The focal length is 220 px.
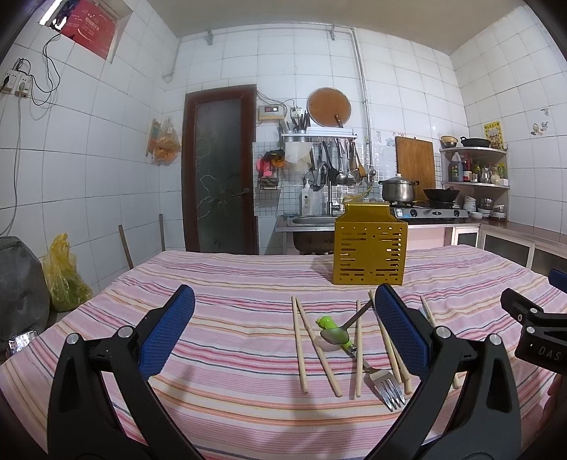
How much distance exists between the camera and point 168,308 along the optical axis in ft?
0.26

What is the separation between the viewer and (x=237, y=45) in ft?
4.99

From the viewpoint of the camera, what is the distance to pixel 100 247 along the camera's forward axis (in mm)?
985

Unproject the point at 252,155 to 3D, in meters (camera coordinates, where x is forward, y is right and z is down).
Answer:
(1.681, -0.246, -0.565)

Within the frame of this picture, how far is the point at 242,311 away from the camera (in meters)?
0.33

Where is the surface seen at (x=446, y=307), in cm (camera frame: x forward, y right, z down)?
(27.3, 27.4, 13.8)

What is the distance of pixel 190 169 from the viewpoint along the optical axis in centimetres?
171.4

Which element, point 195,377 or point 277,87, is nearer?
point 195,377

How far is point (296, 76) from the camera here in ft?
5.17

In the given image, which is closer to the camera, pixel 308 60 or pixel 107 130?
pixel 107 130

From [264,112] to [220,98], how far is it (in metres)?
0.44

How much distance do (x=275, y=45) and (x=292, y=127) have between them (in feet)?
3.00

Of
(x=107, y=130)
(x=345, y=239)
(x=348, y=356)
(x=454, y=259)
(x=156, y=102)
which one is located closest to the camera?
(x=348, y=356)

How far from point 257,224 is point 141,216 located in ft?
3.15

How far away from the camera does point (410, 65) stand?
1.52 metres

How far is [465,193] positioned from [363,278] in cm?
210.7

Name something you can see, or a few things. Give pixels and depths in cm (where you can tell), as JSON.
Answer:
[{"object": "green-handled fork", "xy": [388, 384], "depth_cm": 15.7}, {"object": "dark door", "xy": [220, 170], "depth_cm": 172.2}, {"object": "yellow perforated utensil holder", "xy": [369, 244], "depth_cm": 40.7}, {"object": "yellow bag", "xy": [63, 276]}, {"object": "metal spoon", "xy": [335, 333], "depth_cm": 23.4}]

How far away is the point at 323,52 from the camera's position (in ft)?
5.01
